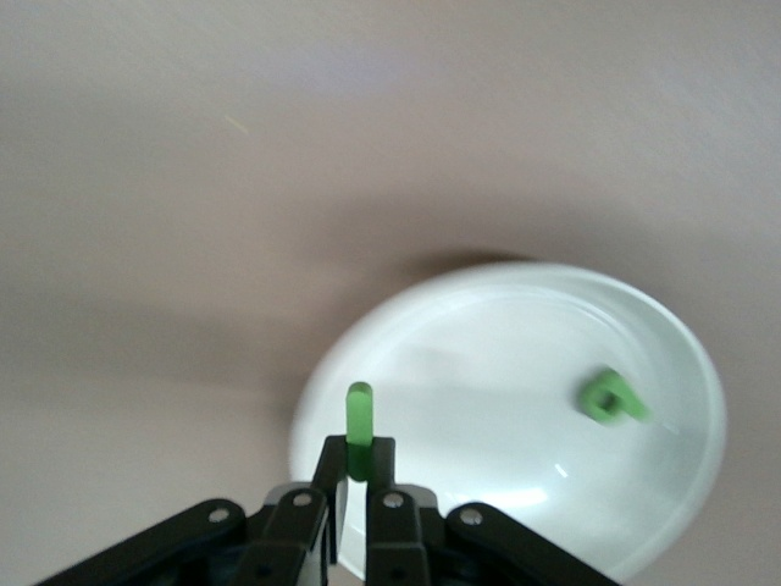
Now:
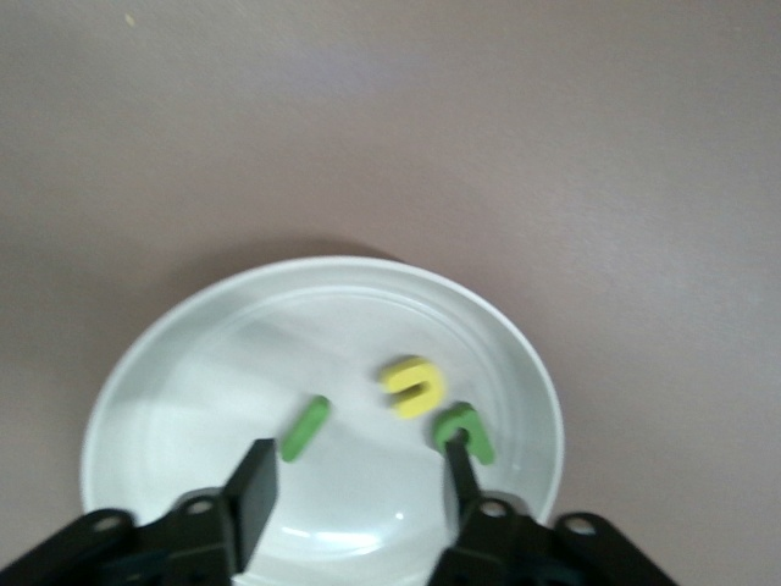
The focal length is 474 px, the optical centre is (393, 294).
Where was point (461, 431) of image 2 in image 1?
[609, 395]
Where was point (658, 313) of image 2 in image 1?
out of view
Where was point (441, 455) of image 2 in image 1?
[590, 418]
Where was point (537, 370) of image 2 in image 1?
[678, 332]
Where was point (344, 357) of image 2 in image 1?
[490, 350]
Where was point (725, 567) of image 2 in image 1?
out of view
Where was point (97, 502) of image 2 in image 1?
hidden
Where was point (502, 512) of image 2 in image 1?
on the gripper
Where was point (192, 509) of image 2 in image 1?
on the gripper
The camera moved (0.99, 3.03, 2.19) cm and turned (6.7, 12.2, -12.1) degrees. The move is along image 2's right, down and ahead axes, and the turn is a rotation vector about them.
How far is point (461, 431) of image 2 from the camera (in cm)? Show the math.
Match in image 1: (609, 395)
Lens distortion: small
Corrected for the turn = (609, 395) rotated by (-6.7, -12.2, 12.1) degrees = (472, 478)
Shift in y = 478 − 431 = 47 px
Pixels from centre = 478 − 294 = 184 px
Depth = (focal length × move down − pixels from centre × move ahead) ÷ shift = (474 × 3.03 − 184 × 2.19) ÷ 47 = (1436.22 − 402.96) ÷ 47 = 1033.26 ÷ 47 = 22.0 cm
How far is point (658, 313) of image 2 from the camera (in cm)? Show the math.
Match in image 1: out of view, so can't triangulate
Estimated depth ≈ 22.9 cm
